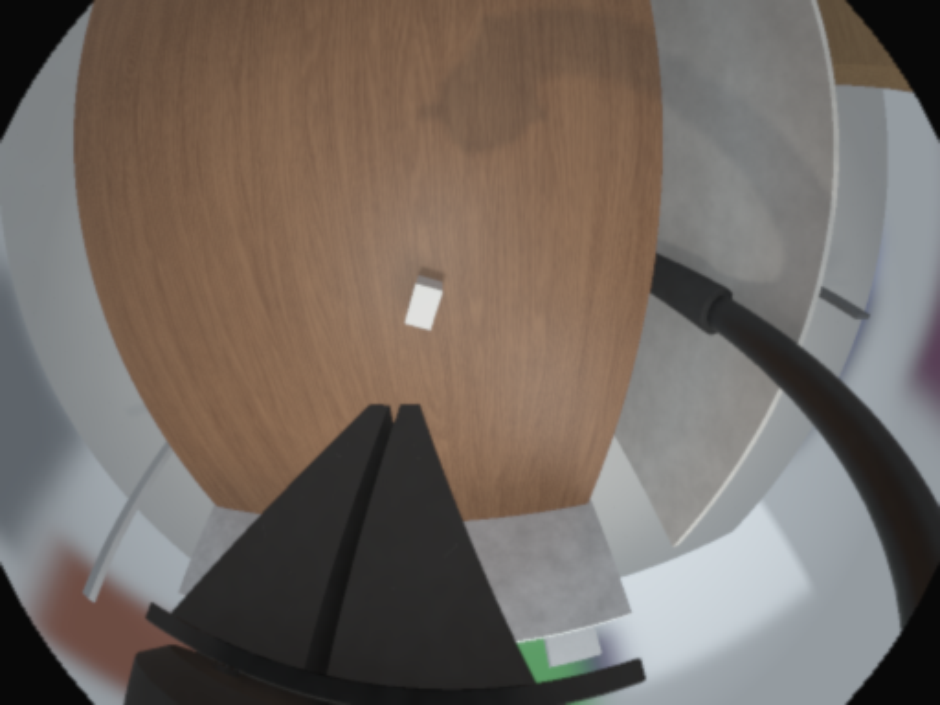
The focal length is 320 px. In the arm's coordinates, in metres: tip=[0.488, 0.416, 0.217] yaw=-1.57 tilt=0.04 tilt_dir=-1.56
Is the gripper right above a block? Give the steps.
Block: pixel (425, 302)
Spot straight below the gripper: (430, 247)
Offset right in the image ≈ -0.007 m
Offset up in the image ≈ -0.058 m
Image right, in the arm's axes = (cos(yaw), sin(yaw)) = (cos(-1.57), sin(-1.57)) = (0.001, -1.000)
Image up, in the arm's axes = (-sin(yaw), cos(yaw)) = (1.000, 0.001)
Move = offset right * image right + offset up * image up = -0.007 * (0.001, -1.000) + (-0.058) * (1.000, 0.001) = (-0.058, 0.007) m
New position = tip + move = (0.488, 0.416) + (-0.058, 0.007) = (0.430, 0.423) m
Length of the move = sqrt((-0.058)^2 + 0.007^2) = 0.058 m
Lined up (within 0.02 m)? 0.058 >= 0.02, so no
